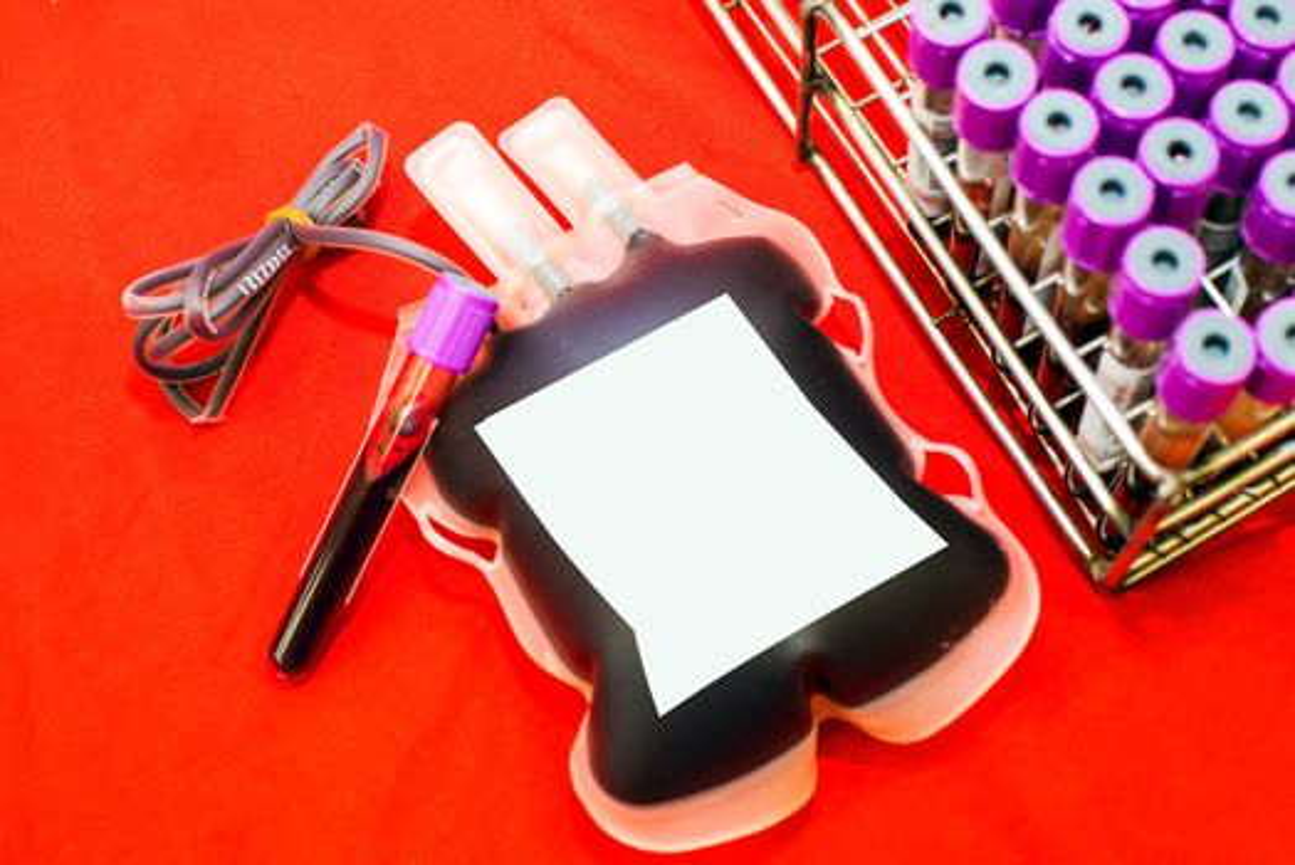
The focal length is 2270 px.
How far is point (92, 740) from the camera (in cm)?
46.7
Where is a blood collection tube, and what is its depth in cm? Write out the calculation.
Location: (384, 468)
Opposite edges: (285, 670), (468, 285)
Size in the image = sqrt((468 - 285)**2 + (670 - 285)**2) = 426 px
True size ~ 8.6 cm
Depth = focal length * true size / size in the image = 2270 * 8.6 / 426 = 45.8 cm
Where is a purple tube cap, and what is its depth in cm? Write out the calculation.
Location: (1157, 282)
Opposite edges: (1133, 334), (1180, 228)
Size in the image = sqrt((1180 - 1133)**2 + (334 - 228)**2) = 116 px
True size ~ 2.0 cm
Depth = focal length * true size / size in the image = 2270 * 2.0 / 116 = 39.1 cm
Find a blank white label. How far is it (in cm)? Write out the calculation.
Location: (705, 495)
Opposite edges: (537, 391), (858, 594)
Size in the image = sqrt((858 - 537)**2 + (594 - 391)**2) = 380 px
True size ~ 7.6 cm
Depth = focal length * true size / size in the image = 2270 * 7.6 / 380 = 45.4 cm
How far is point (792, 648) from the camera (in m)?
0.436
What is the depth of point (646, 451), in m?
0.463
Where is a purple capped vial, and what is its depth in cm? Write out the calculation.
Location: (1140, 327)
Opposite edges: (1093, 463), (1177, 228)
Size in the image = sqrt((1177 - 1093)**2 + (463 - 228)**2) = 250 px
True size ~ 4.3 cm
Depth = focal length * true size / size in the image = 2270 * 4.3 / 250 = 39.0 cm
